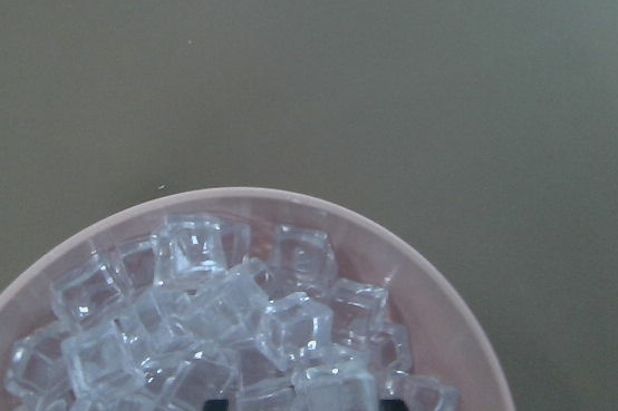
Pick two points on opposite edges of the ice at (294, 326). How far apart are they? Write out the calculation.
Physical size ~ 3.1 cm
Opposite edges: (259, 348), (326, 307)
Size in the image = sqrt((326 - 259)**2 + (348 - 307)**2) = 79 px
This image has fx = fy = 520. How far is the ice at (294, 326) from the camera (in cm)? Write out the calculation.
Distance = focal length * physical size / size in the image = 520 * 3.1 / 79 = 20.4 cm
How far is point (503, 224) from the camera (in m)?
0.296
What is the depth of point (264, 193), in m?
0.182
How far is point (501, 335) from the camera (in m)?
0.286
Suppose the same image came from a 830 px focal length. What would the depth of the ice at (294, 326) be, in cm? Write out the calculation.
Distance = focal length * physical size / size in the image = 830 * 3.1 / 79 = 32.6 cm
